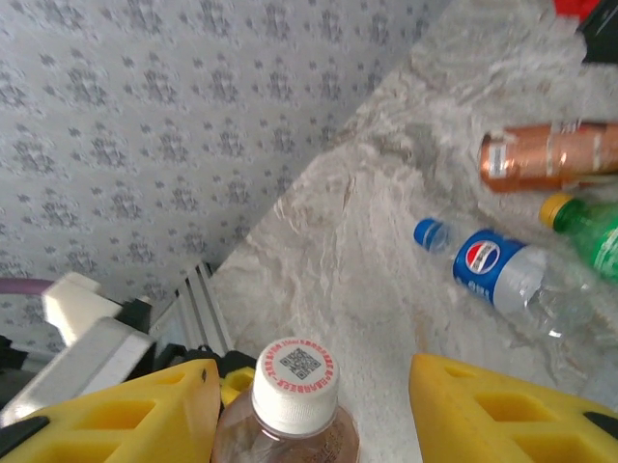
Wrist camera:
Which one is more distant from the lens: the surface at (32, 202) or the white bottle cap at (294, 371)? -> The surface at (32, 202).
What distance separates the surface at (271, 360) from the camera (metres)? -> 0.134m.
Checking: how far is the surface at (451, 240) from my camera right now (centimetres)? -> 35.4cm.
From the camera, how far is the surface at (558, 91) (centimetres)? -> 37.9cm.
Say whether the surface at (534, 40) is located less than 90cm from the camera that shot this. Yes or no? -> Yes.
